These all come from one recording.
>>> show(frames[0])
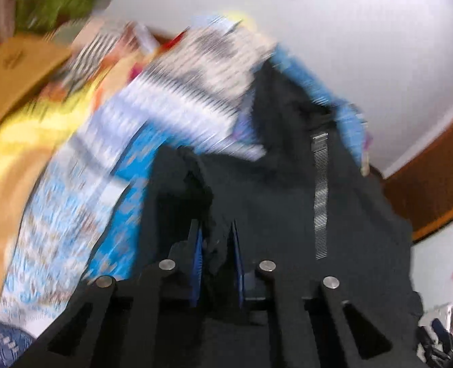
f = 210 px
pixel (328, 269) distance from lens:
25.1 cm
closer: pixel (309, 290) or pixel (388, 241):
Pixel (309, 290)
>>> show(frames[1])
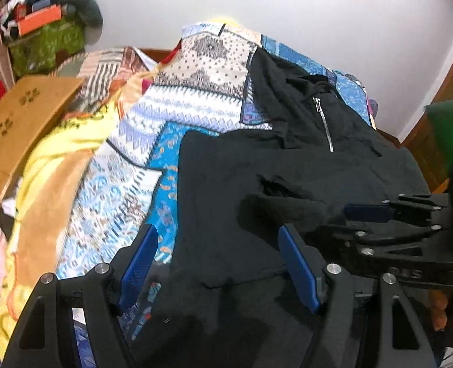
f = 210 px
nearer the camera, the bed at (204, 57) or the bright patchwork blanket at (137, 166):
The bright patchwork blanket
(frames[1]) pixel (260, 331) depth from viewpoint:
17.5 cm
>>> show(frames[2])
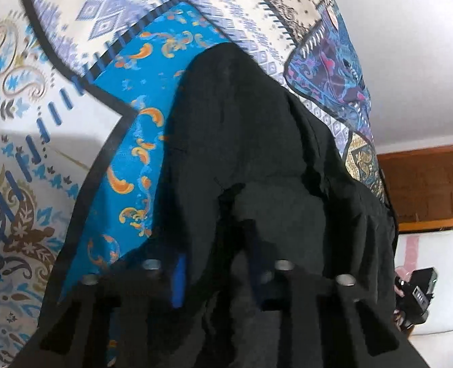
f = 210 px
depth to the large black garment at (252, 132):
13.2 cm
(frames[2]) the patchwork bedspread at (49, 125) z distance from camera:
7.0 cm
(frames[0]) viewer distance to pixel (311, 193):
31.1 cm
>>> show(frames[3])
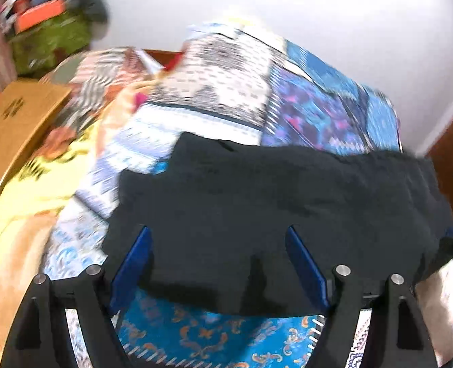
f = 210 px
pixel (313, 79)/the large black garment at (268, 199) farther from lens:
Pixel (313, 79)
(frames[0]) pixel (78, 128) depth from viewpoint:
23.2 cm
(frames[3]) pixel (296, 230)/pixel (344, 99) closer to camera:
Pixel (296, 230)
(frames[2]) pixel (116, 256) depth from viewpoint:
8.5 cm
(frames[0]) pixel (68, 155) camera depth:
21.7 cm
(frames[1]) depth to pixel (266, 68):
42.3 cm
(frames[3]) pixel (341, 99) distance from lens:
44.0 cm
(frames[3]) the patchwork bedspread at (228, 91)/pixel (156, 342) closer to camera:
Pixel (156, 342)
